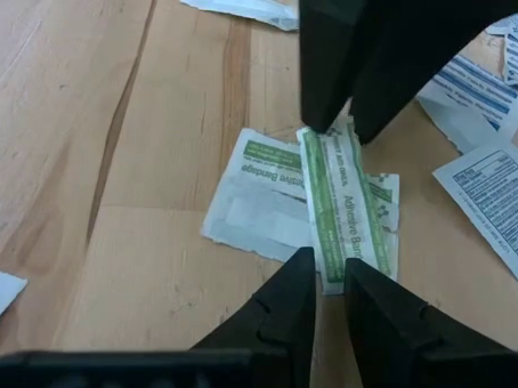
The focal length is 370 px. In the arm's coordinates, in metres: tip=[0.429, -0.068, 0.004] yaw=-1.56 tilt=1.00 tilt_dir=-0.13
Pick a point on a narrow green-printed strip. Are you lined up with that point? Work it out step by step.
Narrow green-printed strip: pixel (316, 164)
Going straight down, the gripper lands at: (327, 272)
Offset right in the image ≈ -0.004 m
Offset up in the image ≈ 0.036 m
Image right, in the arm's axes = (cos(yaw), sin(yaw)) = (cos(-1.56), sin(-1.56)) = (0.011, -1.000)
Image up, in the arm's axes = (-sin(yaw), cos(yaw)) = (1.000, 0.011)
Move = offset right · image right + offset up · image up = -0.004 · (0.011, -1.000) + 0.036 · (1.000, 0.011) = (0.036, 0.004) m
Goal = tip + move = (0.429, -0.068) + (0.036, 0.004) = (0.465, -0.064) m
Length of the move = √(0.036² + 0.004²) = 0.036 m
Lined up (within 0.02 m)? 0.036 ≥ 0.02, so no
